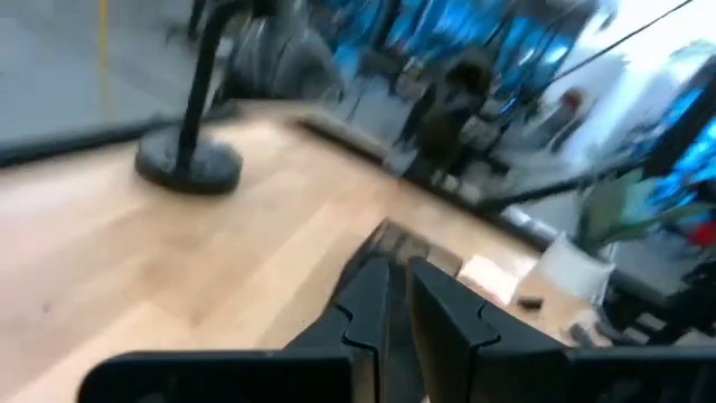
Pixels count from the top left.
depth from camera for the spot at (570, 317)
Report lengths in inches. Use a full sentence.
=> The z-distance from the camera to the spot at (570, 317) is 21.6 inches.
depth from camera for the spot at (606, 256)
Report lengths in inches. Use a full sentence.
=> The z-distance from the camera to the spot at (606, 256) is 23.9 inches.
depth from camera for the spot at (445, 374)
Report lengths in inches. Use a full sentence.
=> The z-distance from the camera to the spot at (445, 374) is 2.8 inches.
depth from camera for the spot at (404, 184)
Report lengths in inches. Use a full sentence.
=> The z-distance from the camera to the spot at (404, 184) is 29.5 inches.
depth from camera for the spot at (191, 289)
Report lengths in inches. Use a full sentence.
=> The z-distance from the camera to the spot at (191, 289) is 12.8 inches.
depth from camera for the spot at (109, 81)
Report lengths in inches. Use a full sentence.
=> The z-distance from the camera to the spot at (109, 81) is 100.1 inches.
